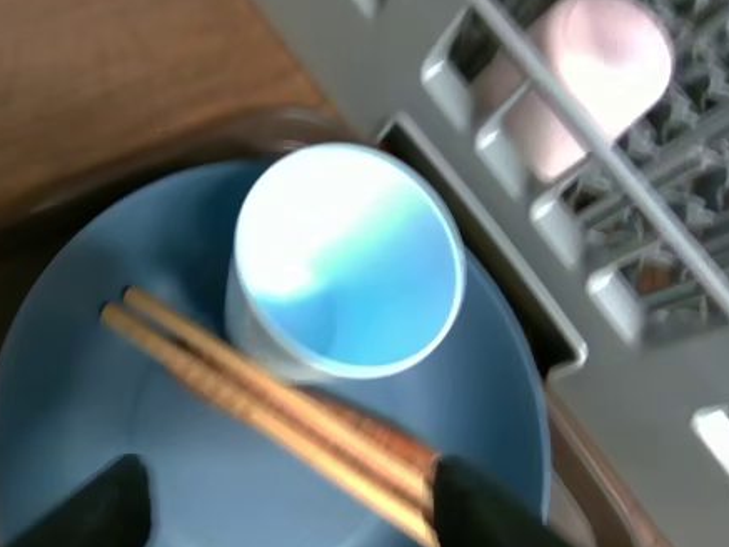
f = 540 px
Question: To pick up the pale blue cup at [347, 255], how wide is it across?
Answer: 3.0 inches.

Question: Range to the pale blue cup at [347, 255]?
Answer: 8.8 inches.

